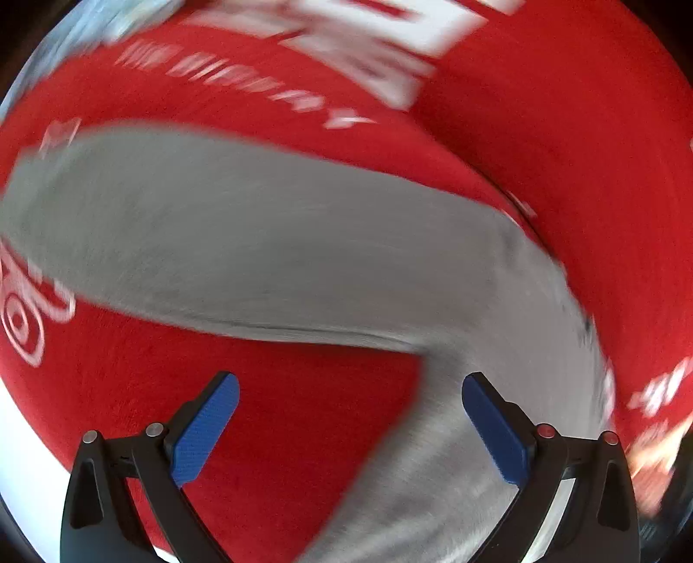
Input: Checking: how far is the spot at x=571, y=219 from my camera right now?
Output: Looks like 0.210 m.
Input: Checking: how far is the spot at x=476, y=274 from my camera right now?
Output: Looks like 0.183 m.
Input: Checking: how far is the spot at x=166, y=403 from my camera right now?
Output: Looks like 0.110 m.
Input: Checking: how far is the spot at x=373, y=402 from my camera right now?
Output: Looks like 0.145 m.
